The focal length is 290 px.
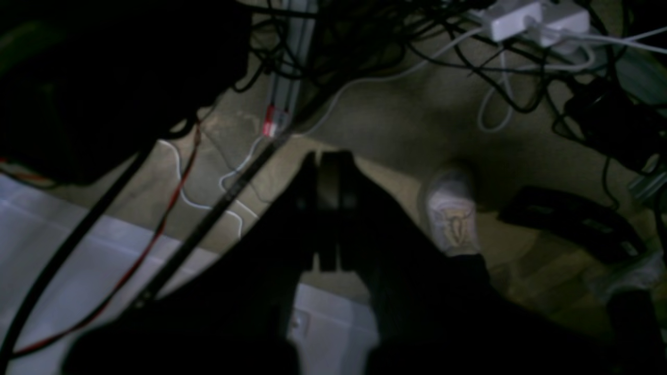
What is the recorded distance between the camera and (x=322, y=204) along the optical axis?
0.291ft

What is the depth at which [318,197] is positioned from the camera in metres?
0.089
